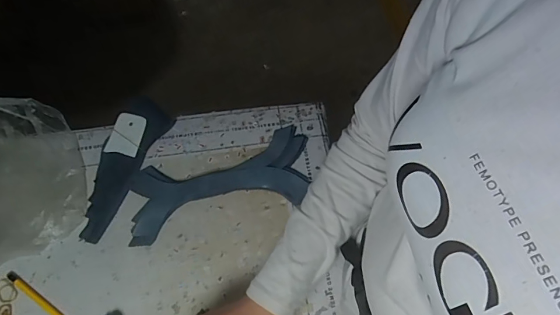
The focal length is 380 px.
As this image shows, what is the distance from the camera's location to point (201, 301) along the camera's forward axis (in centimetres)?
47.2

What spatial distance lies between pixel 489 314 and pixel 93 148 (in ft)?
1.86

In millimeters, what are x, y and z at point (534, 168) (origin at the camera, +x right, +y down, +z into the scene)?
(113, 5, 170)

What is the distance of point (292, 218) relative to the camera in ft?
1.31

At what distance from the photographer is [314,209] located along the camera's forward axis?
0.39m

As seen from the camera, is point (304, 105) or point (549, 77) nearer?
point (549, 77)

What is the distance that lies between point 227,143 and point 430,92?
38.8 centimetres

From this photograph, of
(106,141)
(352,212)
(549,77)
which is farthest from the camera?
(106,141)

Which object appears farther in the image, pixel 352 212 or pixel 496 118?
pixel 352 212

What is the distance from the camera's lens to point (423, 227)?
0.22 meters

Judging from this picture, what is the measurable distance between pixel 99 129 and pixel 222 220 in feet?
0.83

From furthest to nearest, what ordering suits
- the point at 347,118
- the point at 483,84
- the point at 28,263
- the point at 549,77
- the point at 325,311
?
the point at 347,118, the point at 28,263, the point at 325,311, the point at 483,84, the point at 549,77

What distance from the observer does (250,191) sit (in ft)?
1.77

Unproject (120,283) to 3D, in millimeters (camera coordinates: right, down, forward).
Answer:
(-206, 163, 492)

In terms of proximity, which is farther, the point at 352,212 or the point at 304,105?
the point at 304,105

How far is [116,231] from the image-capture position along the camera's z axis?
20.67 inches

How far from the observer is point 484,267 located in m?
0.19

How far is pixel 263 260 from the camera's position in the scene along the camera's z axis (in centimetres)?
49.5

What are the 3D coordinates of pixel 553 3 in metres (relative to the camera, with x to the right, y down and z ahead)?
(0.124, -0.070, 0.173)

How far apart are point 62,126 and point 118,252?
0.756 ft

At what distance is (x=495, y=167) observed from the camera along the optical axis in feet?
0.61

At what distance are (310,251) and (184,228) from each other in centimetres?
21.5
